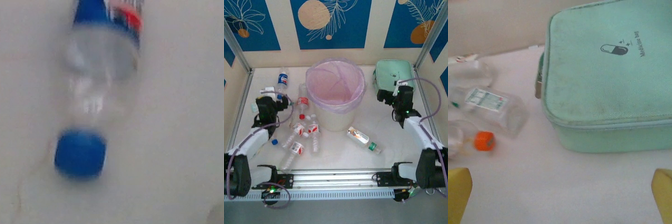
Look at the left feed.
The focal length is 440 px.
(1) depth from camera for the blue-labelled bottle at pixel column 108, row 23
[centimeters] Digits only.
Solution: 30.3
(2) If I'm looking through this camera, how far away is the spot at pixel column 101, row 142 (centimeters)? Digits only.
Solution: 27.2
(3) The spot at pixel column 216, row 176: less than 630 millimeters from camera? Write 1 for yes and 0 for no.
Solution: 1
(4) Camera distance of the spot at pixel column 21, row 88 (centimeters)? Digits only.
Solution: 33.7
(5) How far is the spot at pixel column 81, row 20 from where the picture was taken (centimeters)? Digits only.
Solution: 30.9
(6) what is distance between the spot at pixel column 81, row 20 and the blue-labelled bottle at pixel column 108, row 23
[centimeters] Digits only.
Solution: 2.0
